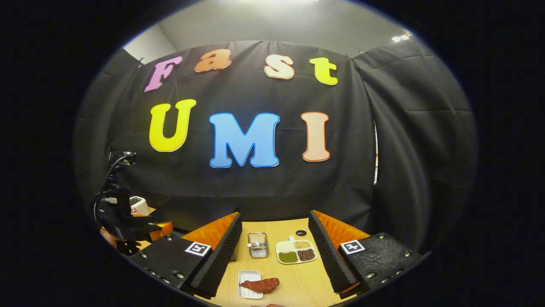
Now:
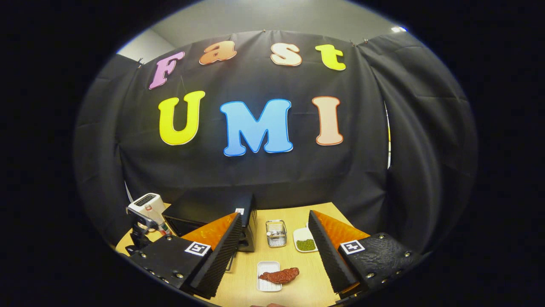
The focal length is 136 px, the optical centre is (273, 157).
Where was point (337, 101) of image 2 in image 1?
[326, 117]
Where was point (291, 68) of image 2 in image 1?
[283, 81]
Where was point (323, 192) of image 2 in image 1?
[308, 206]
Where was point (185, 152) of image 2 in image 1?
[172, 159]
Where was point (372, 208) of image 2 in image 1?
[358, 222]
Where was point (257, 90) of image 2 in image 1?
[247, 103]
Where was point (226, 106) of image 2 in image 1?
[215, 117]
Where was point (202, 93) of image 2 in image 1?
[194, 101]
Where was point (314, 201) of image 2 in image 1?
[298, 215]
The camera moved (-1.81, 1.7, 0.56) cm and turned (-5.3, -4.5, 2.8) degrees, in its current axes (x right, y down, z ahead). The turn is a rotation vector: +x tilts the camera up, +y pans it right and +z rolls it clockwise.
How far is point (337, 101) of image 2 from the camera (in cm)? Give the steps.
In image 1: (326, 117)
Lens distortion: too large to triangulate
Depth by eye ≈ 65.4 cm
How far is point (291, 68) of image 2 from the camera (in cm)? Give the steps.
In image 1: (283, 81)
Lens distortion: too large to triangulate
Depth by eye ≈ 60.8 cm
